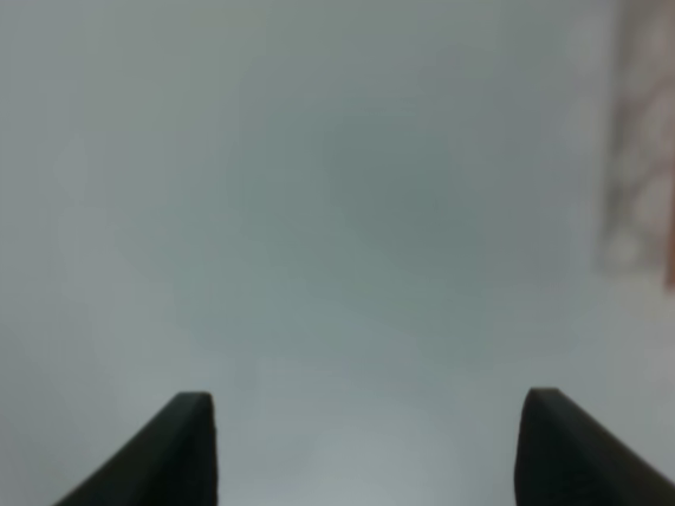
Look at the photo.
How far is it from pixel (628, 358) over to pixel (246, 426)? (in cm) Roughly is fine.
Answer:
I get 19 cm.
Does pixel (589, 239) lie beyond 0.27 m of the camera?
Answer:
yes
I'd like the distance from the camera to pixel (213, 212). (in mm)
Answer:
Roughly 313 mm.
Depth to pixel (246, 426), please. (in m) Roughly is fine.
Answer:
0.34 m from the camera.
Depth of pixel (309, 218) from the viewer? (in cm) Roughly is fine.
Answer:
Pixel (309, 218) sits about 32 cm away.
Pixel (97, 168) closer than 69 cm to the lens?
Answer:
yes
